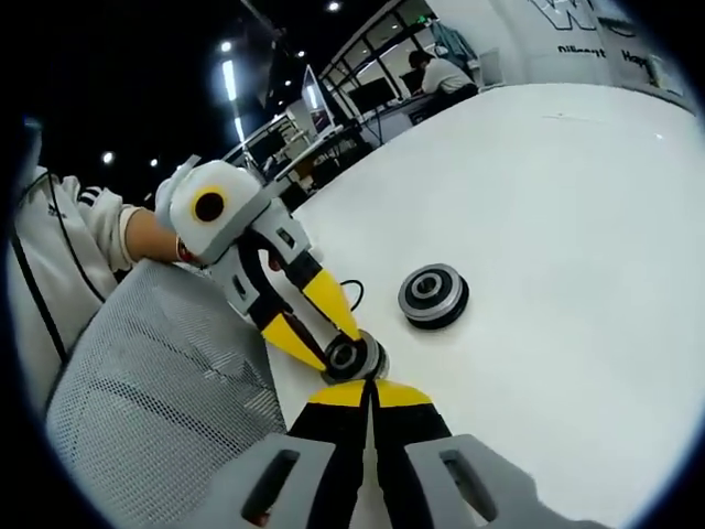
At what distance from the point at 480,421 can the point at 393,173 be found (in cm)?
38.6

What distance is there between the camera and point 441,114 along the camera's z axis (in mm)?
623

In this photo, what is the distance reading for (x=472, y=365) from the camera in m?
0.107

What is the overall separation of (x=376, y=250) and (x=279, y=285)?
0.156 metres

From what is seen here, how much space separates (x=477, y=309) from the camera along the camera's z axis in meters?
0.129

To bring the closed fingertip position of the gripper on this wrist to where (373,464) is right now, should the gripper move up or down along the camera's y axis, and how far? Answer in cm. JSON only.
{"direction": "down", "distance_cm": 4.1}

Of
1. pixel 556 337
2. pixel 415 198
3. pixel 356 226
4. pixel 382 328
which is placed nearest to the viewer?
pixel 556 337

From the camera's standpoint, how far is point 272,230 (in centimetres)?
16.2

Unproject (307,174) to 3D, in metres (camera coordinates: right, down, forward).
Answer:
(-0.944, -1.652, 3.686)

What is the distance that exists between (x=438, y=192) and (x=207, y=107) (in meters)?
4.311

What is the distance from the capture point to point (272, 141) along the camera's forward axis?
3.064 m

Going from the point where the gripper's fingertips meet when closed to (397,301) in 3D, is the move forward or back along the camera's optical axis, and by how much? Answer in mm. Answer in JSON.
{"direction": "forward", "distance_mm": 47}

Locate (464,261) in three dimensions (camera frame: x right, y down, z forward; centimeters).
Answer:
(7.5, -0.7, 16.1)

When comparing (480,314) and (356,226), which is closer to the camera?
(480,314)

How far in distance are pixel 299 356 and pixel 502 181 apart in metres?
0.246

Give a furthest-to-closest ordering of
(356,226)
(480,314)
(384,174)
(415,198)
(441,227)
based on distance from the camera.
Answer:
(384,174)
(356,226)
(415,198)
(441,227)
(480,314)

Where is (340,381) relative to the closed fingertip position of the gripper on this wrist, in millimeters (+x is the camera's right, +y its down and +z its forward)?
(-17, 2, -1)

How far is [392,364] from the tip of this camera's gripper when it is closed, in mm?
18

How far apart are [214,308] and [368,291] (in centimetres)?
20.3

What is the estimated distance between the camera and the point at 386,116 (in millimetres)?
1808

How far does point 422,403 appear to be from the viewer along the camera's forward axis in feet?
0.254

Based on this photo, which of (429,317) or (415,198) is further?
(415,198)

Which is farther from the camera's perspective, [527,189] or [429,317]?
[527,189]

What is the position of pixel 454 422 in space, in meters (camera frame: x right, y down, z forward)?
(0.044, 0.074, 0.090)

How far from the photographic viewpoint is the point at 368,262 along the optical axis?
0.750 feet

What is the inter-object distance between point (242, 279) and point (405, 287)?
0.115m

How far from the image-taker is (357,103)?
212.5cm
